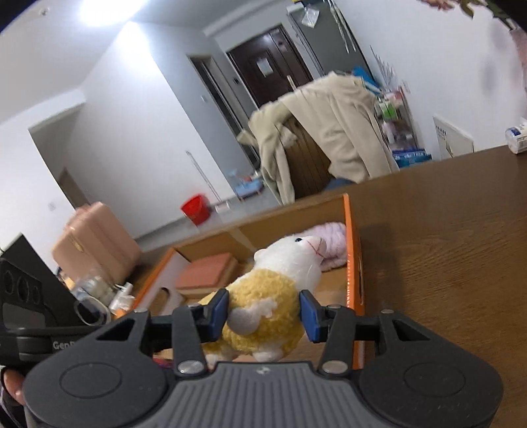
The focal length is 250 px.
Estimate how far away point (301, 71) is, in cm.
356.1
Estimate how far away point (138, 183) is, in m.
3.072
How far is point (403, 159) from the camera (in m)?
1.359
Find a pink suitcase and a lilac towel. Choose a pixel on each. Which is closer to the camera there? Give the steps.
Pink suitcase: at (94, 243), depth ≈ 53.7 cm
Lilac towel: at (332, 232), depth ≈ 29.3 cm
Compare the depths: 29.3 < 53.7
Closer: lilac towel
